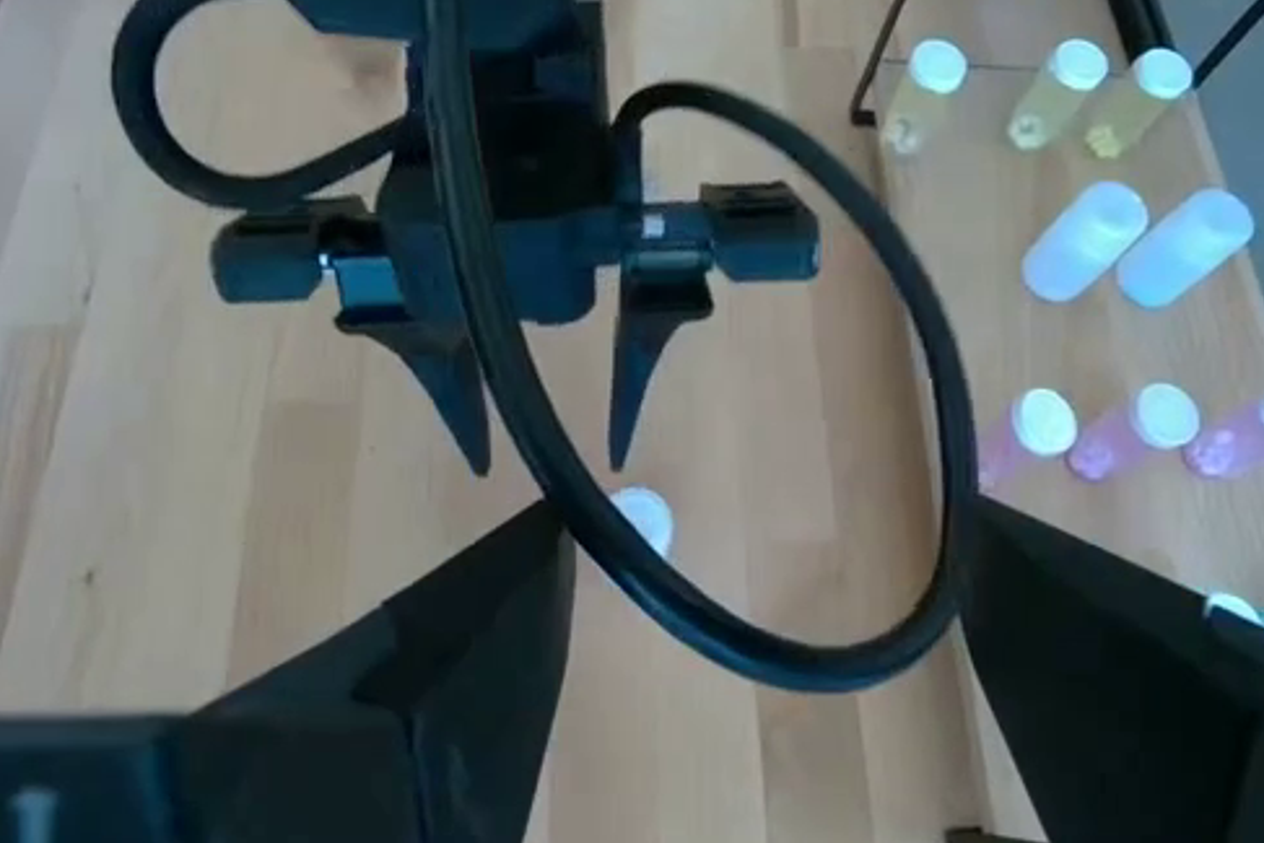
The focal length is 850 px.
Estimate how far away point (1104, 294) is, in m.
0.436
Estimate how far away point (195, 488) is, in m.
0.398
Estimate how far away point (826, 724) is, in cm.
38.4
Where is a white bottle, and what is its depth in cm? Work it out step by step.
Location: (1205, 232)
Endpoints: (1163, 221), (1205, 274)
Apparent span = √((1205 − 1163)² + (274 − 221)²) = 68 px
Actual span ≈ 3.3 cm
Distance = focal length × actual span / apparent span = 850 × 3.3 / 68 = 41.2 cm
